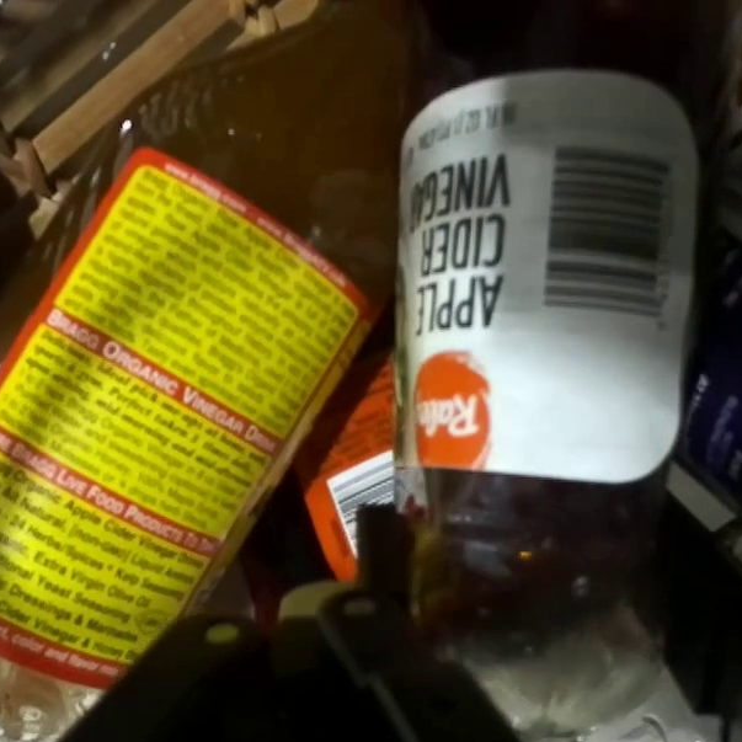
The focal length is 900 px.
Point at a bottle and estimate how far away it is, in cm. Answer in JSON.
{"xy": [565, 139], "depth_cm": 14.0}
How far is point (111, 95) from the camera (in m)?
0.217
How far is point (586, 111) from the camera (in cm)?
14.0
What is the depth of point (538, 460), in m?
0.139
